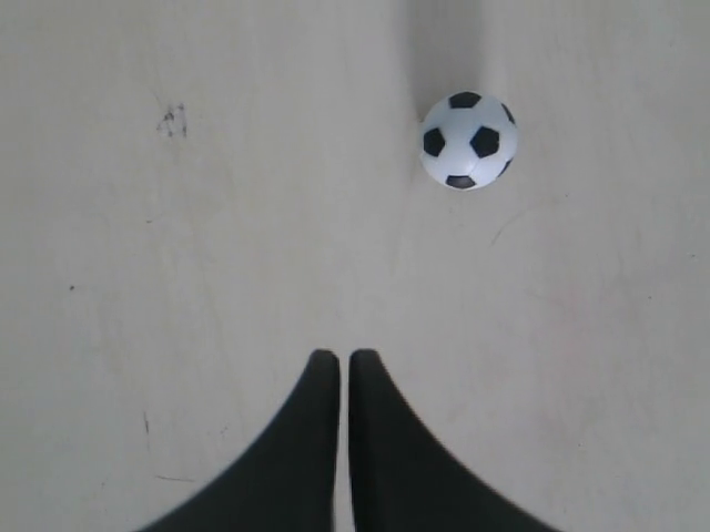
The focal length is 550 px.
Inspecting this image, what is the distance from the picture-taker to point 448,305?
226 millimetres

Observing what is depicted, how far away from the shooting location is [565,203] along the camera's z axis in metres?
0.23

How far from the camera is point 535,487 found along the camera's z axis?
24.2cm

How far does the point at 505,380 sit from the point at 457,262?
0.06 metres

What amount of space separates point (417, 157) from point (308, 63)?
0.181 feet

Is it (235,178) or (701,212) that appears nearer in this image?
(235,178)

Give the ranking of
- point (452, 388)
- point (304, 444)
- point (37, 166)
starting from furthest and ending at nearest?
point (452, 388) → point (37, 166) → point (304, 444)

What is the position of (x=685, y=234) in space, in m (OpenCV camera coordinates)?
(0.144, -0.004, 0.240)

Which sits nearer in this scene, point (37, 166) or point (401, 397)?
point (401, 397)

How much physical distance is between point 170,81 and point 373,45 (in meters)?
0.08

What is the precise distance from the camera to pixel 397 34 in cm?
21.1

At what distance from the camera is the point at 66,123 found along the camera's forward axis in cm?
19.7

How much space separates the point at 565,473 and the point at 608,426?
0.03 m

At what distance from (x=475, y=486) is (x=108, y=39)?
0.631ft

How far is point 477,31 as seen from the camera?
0.707 ft

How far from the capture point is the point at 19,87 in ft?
0.63

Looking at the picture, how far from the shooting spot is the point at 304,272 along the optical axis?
0.22 metres

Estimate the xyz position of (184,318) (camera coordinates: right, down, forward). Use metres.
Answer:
(-0.065, 0.029, 0.211)

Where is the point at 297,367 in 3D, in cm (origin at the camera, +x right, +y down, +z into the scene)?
(-2.2, 5.0, 21.9)

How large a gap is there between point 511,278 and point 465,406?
0.06m

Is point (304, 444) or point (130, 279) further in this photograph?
point (130, 279)

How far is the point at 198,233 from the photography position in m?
0.21

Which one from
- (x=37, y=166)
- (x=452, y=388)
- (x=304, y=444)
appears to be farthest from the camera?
(x=452, y=388)
